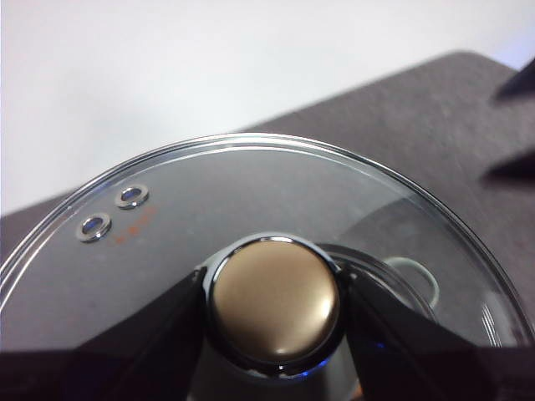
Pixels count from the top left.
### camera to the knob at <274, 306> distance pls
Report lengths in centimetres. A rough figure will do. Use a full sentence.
The knob at <274, 306> has a depth from the camera of 11 centimetres.

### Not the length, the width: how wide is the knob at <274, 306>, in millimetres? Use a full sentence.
A gripper closing on the knob at <274, 306> needs an opening of about 42 millimetres.

